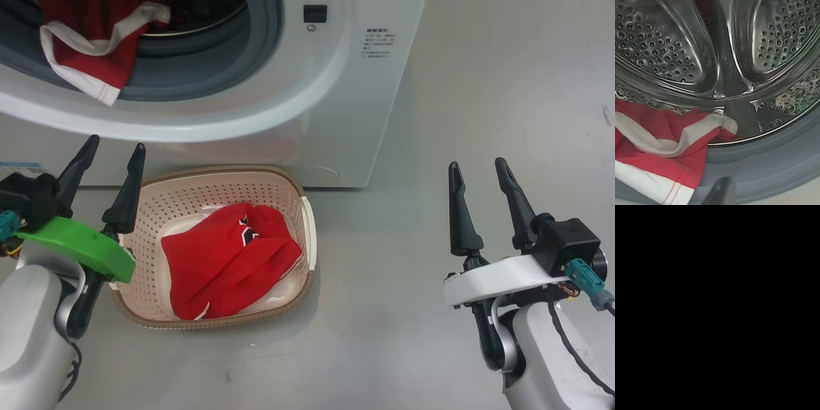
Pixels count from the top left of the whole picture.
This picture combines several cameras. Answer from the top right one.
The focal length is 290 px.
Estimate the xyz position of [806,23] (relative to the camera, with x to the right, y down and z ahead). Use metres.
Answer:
(0.147, -0.133, 0.469)

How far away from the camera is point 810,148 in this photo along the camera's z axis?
23.6cm

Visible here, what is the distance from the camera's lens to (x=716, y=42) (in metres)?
0.48

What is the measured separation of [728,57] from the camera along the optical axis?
49.9 cm

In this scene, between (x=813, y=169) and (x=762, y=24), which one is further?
(x=762, y=24)

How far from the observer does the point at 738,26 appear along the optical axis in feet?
1.56

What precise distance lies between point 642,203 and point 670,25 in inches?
11.63

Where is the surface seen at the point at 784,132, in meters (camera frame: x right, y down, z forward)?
(0.064, 0.029, 0.272)

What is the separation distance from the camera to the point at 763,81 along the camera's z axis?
1.664 feet

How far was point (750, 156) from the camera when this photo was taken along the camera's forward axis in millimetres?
267

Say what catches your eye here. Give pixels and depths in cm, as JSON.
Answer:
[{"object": "drum", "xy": [790, 184], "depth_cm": 23.9}, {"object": "grey gasket", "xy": [755, 172], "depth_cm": 25.3}]

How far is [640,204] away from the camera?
251 millimetres

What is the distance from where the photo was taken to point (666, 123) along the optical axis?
0.30 m

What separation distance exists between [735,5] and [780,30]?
3.38 inches

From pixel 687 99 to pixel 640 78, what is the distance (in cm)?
8.0

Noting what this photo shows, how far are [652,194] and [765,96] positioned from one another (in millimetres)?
313
